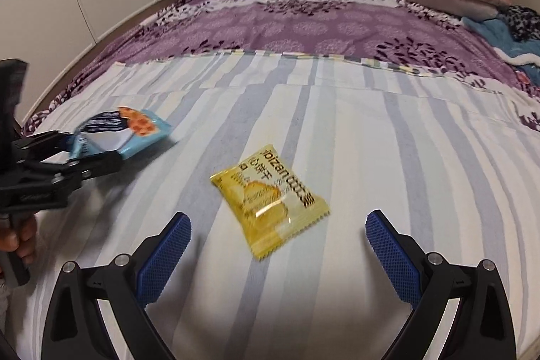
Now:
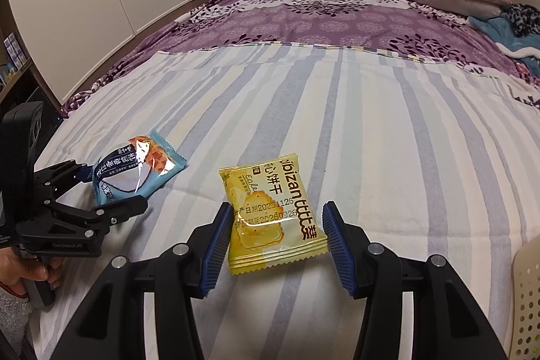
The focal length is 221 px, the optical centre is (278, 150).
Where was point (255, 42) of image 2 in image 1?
[214, 51]
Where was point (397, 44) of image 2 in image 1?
[385, 50]
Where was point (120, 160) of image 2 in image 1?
moved
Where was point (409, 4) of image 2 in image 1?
[398, 2]
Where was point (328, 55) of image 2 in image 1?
[299, 67]
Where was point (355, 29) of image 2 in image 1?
[335, 32]
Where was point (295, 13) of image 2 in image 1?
[267, 13]
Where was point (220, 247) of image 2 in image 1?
on the gripper
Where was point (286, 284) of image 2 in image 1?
out of view
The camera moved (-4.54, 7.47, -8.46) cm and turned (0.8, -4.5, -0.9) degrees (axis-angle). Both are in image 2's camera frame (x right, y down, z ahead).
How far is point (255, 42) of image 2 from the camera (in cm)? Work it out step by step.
Same point in image 1: (214, 51)
Lens distortion: too large to triangulate
Depth by eye ≈ 57.2 cm
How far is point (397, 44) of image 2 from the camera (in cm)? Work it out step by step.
Same point in image 1: (385, 50)
Lens distortion: too large to triangulate
Depth by eye ≈ 49.7 cm
